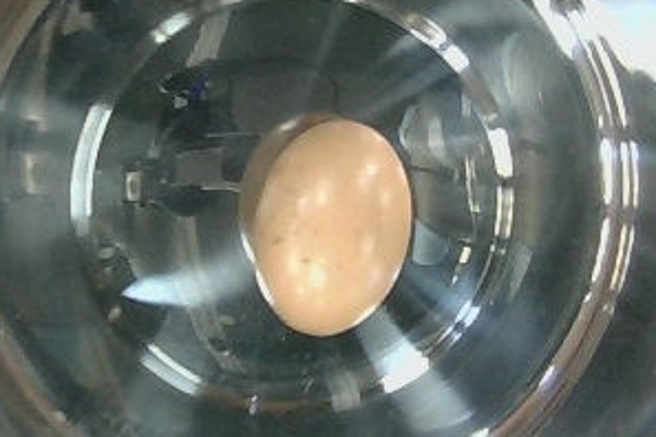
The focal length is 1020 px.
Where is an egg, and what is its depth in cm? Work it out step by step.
Location: (328, 199)
Opposite edges: (326, 118), (326, 334)
Span in pixels = 334 − 118 = 216 px
Actual span ≈ 6.2 cm
Depth = focal length × actual span ÷ span in pixels = 1020 × 6.2 ÷ 216 = 29.3 cm
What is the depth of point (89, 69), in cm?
28.5
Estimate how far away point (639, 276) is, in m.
0.279
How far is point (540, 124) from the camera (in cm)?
30.0
